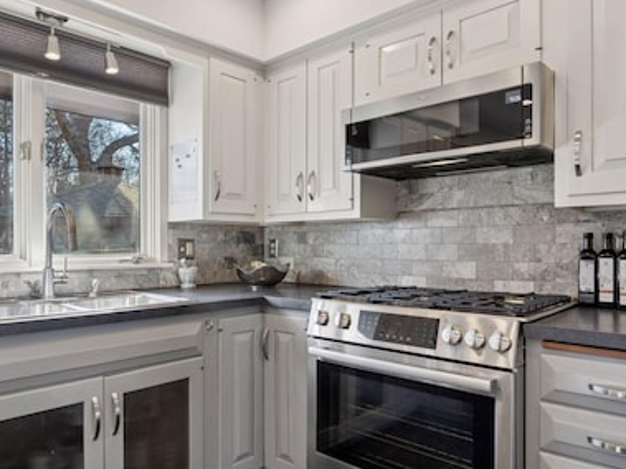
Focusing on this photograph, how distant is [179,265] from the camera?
285 cm

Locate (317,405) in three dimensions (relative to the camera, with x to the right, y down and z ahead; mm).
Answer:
(12, 732, 2171)

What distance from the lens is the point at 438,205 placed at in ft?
8.61

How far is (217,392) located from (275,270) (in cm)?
77

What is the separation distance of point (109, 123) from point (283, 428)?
1844mm

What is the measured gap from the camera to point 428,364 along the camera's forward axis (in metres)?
1.84

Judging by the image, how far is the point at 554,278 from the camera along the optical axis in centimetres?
228

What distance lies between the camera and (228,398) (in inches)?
89.4

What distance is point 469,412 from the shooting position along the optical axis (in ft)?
5.80

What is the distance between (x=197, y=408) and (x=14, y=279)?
1.02 meters

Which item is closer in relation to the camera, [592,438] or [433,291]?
[592,438]

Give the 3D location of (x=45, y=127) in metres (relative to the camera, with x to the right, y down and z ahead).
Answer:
(-1.33, -0.53, 2.37)

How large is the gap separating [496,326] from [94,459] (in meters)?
1.49

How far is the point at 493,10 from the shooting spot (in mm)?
2175

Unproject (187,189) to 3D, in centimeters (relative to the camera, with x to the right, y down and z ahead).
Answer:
(-71, -25, 276)

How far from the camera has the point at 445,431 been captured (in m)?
1.84

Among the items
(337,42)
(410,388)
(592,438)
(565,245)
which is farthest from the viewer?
(337,42)

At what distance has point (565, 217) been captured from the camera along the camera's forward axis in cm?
225

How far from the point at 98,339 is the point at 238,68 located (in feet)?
5.82

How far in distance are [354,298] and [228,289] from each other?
0.85m

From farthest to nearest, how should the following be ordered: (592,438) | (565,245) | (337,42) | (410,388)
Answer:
(337,42)
(565,245)
(410,388)
(592,438)

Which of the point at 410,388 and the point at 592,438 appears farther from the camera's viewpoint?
the point at 410,388
